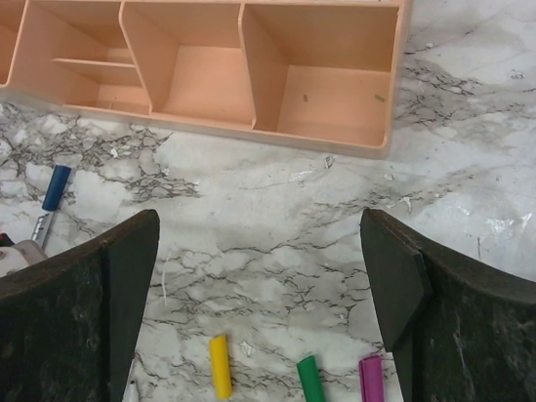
(1) Hauling the yellow cap at <220, 362> over to the blue cap at <61, 173>, which side of the yellow cap at <220, 362> is the trailing side, left or right?
Solution: Right
(2) To make space for a caption beside the yellow cap at <220, 362>, away from the blue cap at <61, 173>, should the image be padded on the right or left edge?
Solution: Right
